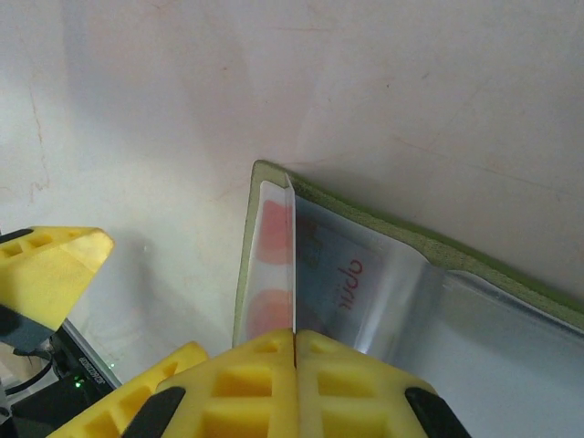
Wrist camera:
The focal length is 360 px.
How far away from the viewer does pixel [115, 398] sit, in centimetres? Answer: Roughly 11.7 cm.
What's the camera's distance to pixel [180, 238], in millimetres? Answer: Roughly 200 mm.
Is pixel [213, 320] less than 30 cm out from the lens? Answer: Yes.
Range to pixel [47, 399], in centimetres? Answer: Roughly 33.0 cm.
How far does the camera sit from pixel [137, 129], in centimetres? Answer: Roughly 20.0 cm.
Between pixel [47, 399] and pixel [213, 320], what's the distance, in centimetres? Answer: Roughly 25.1 cm.
